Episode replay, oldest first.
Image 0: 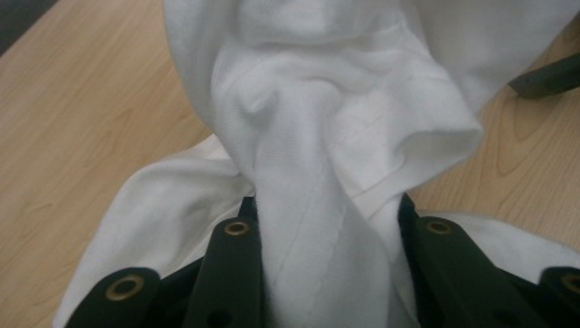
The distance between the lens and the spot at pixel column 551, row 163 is 19 centimetres.
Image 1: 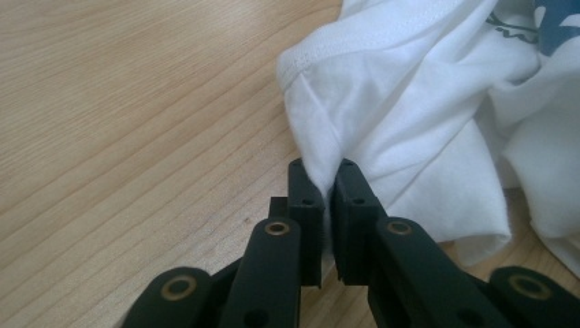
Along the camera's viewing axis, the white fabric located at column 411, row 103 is 11 centimetres out.
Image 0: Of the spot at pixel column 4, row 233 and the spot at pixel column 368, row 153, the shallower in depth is the spot at pixel column 368, row 153.
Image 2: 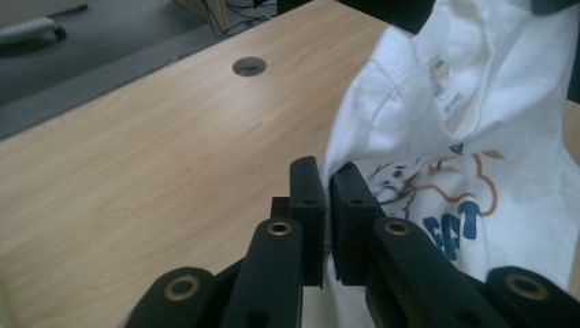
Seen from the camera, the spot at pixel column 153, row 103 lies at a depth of 38 centimetres.
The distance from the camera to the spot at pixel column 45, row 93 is 132 centimetres.
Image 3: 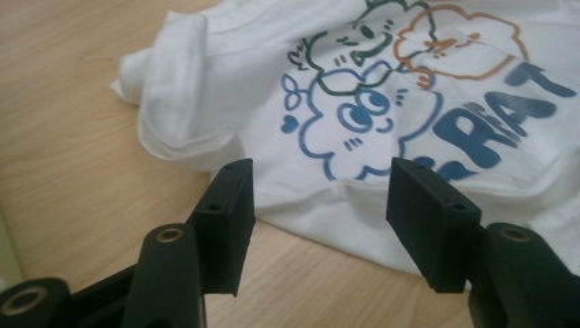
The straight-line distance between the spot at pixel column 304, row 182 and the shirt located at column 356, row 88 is 8 centimetres.
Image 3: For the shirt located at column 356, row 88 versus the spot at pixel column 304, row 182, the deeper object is the shirt located at column 356, row 88.
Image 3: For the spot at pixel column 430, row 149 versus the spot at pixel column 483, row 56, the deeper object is the spot at pixel column 483, row 56.
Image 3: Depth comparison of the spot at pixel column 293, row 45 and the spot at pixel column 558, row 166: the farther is the spot at pixel column 293, row 45.
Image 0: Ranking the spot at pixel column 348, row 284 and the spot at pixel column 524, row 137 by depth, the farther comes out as the spot at pixel column 524, row 137.
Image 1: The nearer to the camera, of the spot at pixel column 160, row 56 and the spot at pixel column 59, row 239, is the spot at pixel column 59, row 239.
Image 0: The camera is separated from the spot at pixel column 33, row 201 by 24 centimetres.
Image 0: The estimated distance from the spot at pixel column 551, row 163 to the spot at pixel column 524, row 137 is 2 centimetres.
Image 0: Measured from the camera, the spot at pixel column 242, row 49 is 8 centimetres away.
